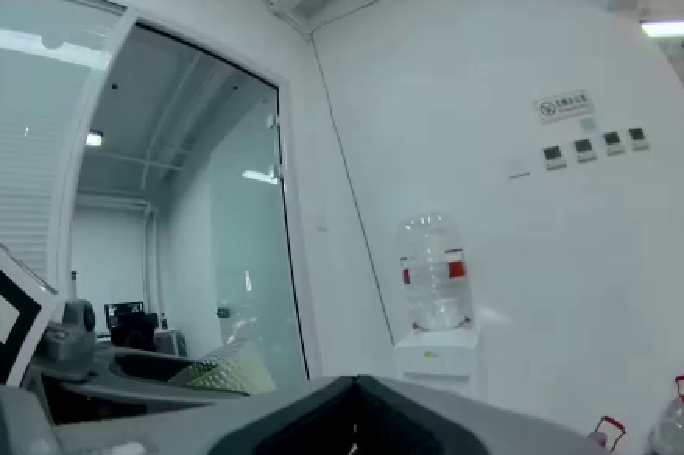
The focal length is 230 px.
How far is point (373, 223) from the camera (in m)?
1.22
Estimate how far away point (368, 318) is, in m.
1.22
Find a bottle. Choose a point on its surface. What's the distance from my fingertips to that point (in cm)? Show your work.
Where the fingertips would meet: pixel (341, 367), depth ≈ 10.7 cm
Bottle: pixel (433, 264), depth ≈ 81.9 cm
Forward = object depth − fingertip depth = 81.9 − 10.7 = 71.2 cm
Right of the fingertips ≈ 28.5 cm
Down from the fingertips ≈ -2.8 cm
Total distance = √(forward² + right² + down²) = √(71.2² + 28.5² + (-2.8)²) = 76.7 cm
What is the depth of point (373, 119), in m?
1.21
